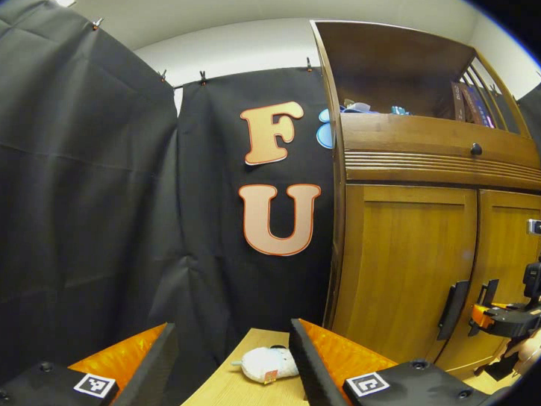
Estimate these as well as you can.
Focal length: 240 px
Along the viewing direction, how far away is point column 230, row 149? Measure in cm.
approx. 105.7 cm
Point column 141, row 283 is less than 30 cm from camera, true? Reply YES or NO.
NO
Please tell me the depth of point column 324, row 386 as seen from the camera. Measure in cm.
approx. 6.8 cm
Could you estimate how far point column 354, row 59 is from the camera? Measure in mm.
approx. 719 mm
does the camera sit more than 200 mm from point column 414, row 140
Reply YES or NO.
YES
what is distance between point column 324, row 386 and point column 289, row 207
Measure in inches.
approx. 34.9 in
